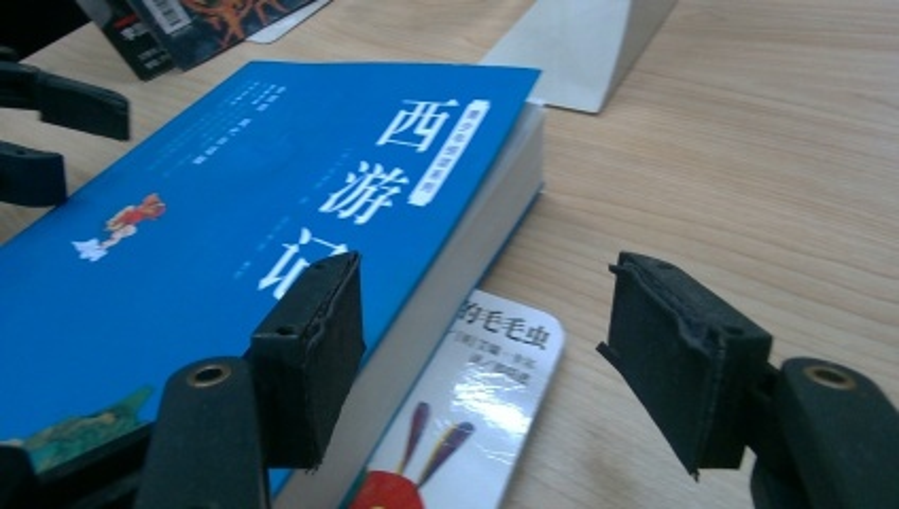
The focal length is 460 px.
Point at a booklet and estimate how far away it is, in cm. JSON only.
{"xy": [478, 399], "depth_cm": 13.9}
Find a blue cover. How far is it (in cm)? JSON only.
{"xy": [255, 213], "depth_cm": 15.8}
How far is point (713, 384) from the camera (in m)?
0.066
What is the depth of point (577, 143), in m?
0.216
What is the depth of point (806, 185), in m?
0.177
